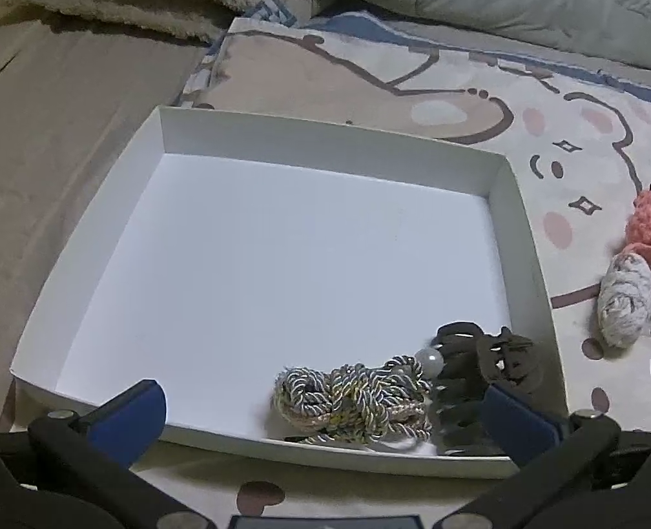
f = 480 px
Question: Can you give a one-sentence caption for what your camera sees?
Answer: A shallow white tray holding a bundle of twisted cord and a dark clip-like item sits on cartoon-print fabric.

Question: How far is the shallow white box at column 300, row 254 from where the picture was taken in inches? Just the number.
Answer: 14.2

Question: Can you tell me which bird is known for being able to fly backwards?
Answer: The hummingbird

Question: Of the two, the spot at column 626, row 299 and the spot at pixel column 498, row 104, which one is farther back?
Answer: spot at pixel column 498, row 104

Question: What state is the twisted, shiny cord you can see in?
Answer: It is bundled up into a compact coil.

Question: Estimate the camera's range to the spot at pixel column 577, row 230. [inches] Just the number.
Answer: 15.8

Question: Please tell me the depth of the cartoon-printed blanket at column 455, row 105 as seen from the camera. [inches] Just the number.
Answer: 20.4

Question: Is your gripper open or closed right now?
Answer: Wide open

